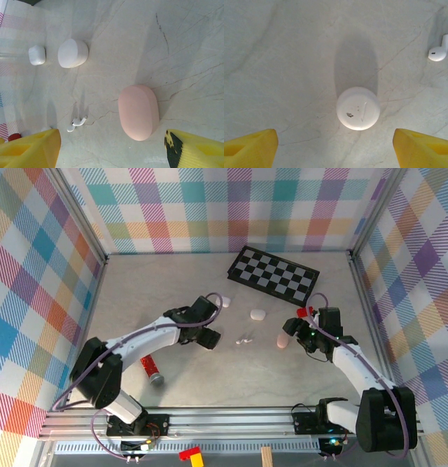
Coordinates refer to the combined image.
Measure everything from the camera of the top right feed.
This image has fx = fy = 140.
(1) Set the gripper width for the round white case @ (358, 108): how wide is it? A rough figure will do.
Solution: Close to 5 cm.
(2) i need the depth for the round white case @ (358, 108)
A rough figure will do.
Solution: Roughly 15 cm from the viewpoint.
